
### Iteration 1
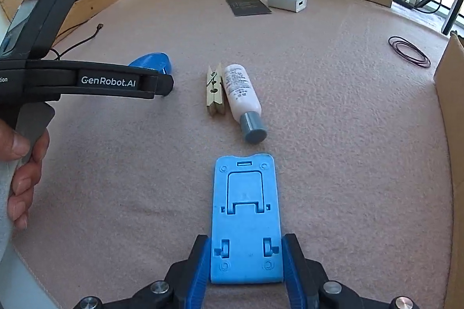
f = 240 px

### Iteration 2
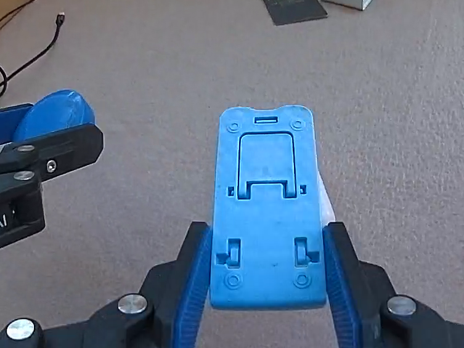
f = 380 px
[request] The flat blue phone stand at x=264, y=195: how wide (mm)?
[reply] About 38 millimetres
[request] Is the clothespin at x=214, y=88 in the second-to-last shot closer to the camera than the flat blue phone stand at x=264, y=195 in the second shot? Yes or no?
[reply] No
